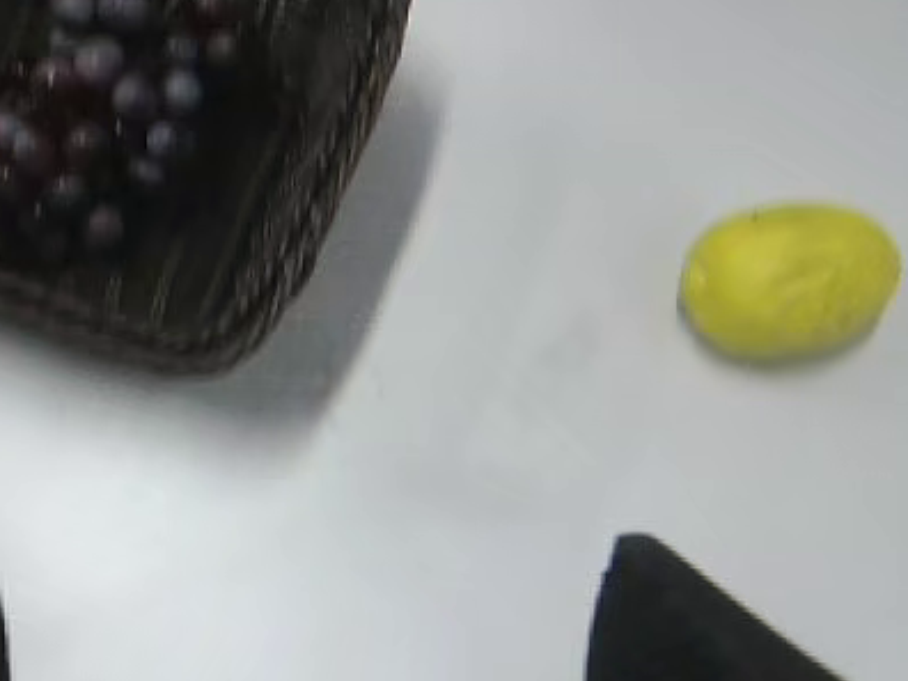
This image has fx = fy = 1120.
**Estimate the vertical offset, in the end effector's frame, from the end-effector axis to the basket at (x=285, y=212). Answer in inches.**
down: 1.3

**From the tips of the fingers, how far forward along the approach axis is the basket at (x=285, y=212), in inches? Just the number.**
12.0

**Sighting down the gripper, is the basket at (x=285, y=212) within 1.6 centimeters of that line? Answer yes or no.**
no

